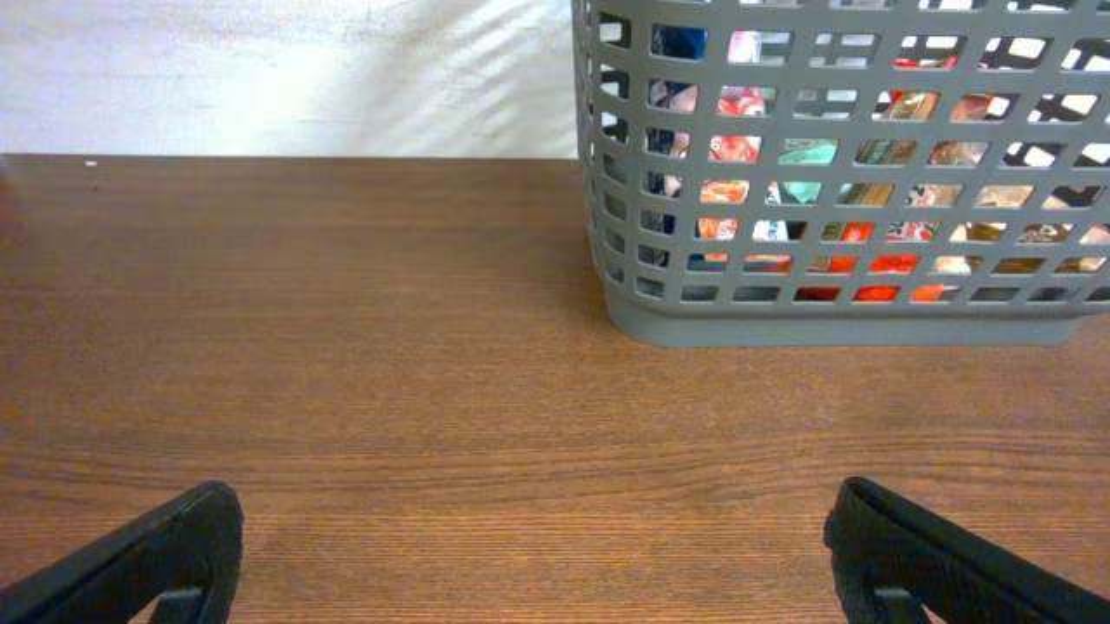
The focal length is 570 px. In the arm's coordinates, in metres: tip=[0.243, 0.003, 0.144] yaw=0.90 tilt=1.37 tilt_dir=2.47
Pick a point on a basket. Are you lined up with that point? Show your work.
Basket: at (845, 149)
Spot straight below the gripper: below the image
Offset right in the image ≈ 0.136 m
Offset up in the image ≈ 0.201 m
Image right, in the arm's axes = (cos(yaw), sin(yaw)) = (cos(0.90), sin(0.90)) = (0.622, 0.783)
Image up, in the arm's axes = (-sin(yaw), cos(yaw)) = (-0.783, 0.622)
Move = offset right * image right + offset up * image up = 0.136 * (0.622, 0.783) + 0.201 * (-0.783, 0.622) = (-0.073, 0.232) m
Target = tip + move = (0.243, 0.003) + (-0.073, 0.232) = (0.170, 0.235) m
Distance to move = sqrt((-0.073)^2 + 0.232^2) = 0.243 m
Lined up (within 0.02 m)? 0.243 >= 0.02, so no
